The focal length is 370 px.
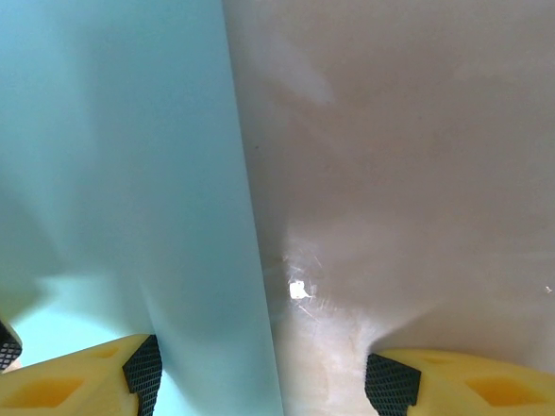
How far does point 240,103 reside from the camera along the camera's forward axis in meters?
0.062

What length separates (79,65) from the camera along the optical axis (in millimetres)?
65

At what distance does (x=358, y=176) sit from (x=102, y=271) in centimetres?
6.1

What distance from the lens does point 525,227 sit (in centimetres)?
6.3

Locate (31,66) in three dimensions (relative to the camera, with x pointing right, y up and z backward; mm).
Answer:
(-45, 26, -67)

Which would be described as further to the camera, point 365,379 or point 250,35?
point 365,379

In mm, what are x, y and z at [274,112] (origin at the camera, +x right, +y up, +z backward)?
(-1, 16, -62)

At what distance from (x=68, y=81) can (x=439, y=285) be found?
0.079m

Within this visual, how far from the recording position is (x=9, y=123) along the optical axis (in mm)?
73

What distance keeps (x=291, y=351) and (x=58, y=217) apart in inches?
2.37

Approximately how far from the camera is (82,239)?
82mm

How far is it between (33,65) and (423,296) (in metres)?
0.085

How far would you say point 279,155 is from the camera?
65 mm

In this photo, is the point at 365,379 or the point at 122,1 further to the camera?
the point at 365,379

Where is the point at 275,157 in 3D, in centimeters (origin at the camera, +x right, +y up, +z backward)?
(0.0, 0.9, -6.5)

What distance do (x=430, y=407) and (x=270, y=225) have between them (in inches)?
1.81

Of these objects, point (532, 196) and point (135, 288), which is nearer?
point (532, 196)

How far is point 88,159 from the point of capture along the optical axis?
0.240 feet

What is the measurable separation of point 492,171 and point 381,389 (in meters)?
0.051

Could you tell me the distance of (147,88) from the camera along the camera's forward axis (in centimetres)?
6.4

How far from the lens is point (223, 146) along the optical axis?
0.065 metres
